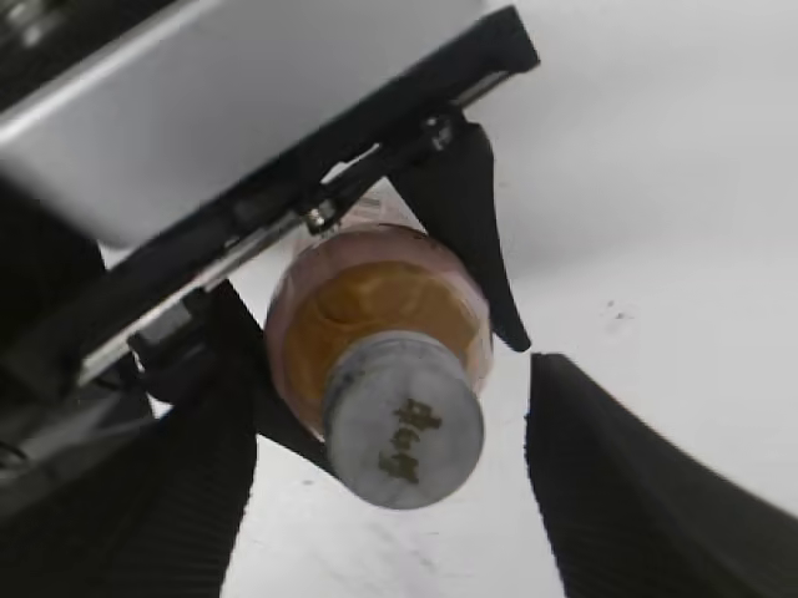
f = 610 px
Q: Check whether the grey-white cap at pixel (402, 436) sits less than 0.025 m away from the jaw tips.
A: yes
